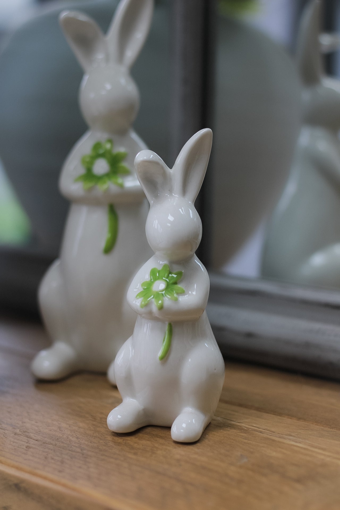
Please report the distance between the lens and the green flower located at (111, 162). Approximately 50.4cm.
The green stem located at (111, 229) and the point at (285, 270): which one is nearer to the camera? The green stem located at (111, 229).
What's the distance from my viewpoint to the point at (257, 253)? Approximately 61.0cm.
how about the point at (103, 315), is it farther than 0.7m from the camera No.
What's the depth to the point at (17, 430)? Approximately 45.1cm.
